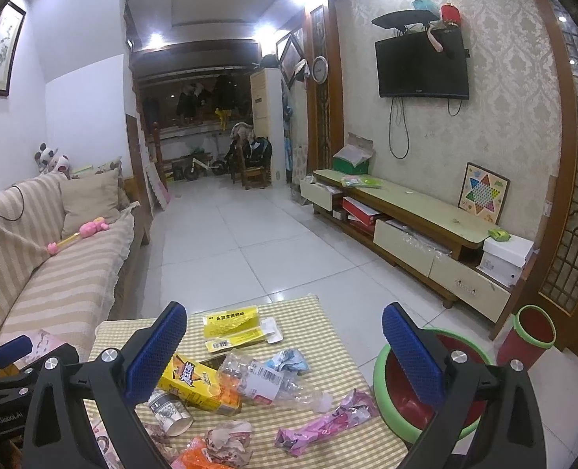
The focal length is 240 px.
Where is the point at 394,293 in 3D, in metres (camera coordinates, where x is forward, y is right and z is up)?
(1.215, 0.577, -0.321)

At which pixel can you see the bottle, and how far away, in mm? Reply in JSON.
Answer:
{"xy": [259, 378], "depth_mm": 286}

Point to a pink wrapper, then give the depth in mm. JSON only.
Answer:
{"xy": [324, 421], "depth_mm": 258}

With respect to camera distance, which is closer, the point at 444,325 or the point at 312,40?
the point at 444,325

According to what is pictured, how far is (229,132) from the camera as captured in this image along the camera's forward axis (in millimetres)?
4510

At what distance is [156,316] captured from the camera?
1.092 m

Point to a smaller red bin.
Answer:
(527, 335)

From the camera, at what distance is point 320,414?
0.962 feet

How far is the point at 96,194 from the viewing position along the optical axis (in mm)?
1258

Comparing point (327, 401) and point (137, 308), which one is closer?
point (327, 401)

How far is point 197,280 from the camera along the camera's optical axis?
1.405m

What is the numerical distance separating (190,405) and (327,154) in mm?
2482

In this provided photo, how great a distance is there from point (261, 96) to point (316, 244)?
2.357 m

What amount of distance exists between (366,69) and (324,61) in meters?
0.553

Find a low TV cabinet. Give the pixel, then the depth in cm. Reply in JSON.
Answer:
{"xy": [409, 225], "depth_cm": 126.3}

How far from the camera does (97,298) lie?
25.04 inches

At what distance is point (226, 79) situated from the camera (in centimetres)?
350.2

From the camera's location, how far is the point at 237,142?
3.288m

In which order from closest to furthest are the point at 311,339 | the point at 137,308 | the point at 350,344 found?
the point at 311,339 → the point at 350,344 → the point at 137,308

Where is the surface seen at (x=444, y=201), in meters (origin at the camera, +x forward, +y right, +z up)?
(1.366, 1.039, 0.221)

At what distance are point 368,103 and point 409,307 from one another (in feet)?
5.391
